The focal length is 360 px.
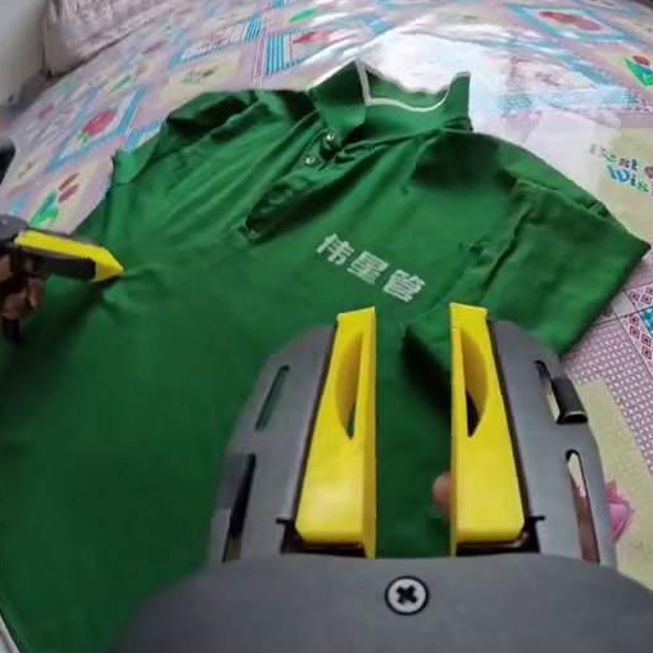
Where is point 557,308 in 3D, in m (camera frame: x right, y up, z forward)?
(0.164, 0.013, 0.223)

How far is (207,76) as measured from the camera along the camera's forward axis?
2.076 feet

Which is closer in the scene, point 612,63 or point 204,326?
point 204,326

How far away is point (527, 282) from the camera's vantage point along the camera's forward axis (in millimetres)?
238

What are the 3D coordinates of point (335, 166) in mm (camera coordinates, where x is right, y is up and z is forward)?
(4, 169, 366)

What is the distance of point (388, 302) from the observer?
0.275 metres

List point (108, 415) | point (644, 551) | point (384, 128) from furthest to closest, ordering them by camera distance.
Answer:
point (384, 128) → point (108, 415) → point (644, 551)

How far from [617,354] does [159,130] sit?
668mm

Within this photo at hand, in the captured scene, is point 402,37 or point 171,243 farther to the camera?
point 402,37

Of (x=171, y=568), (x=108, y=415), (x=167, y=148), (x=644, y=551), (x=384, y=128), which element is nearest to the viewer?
(x=644, y=551)

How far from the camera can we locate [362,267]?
297mm

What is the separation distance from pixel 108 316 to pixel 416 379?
312 millimetres

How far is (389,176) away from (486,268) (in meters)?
0.148

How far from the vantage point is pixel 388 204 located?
1.060 ft

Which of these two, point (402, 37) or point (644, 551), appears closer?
point (644, 551)

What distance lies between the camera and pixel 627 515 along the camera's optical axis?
0.150 metres

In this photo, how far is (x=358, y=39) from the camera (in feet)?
1.842

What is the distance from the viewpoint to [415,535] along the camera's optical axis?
0.629 ft

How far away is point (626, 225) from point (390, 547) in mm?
328

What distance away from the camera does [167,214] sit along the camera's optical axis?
402 mm

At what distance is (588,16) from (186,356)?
1.058 m

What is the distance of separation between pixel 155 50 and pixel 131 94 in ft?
1.258

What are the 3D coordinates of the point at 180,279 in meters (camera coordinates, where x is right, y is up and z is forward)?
(-0.144, 0.044, 0.345)
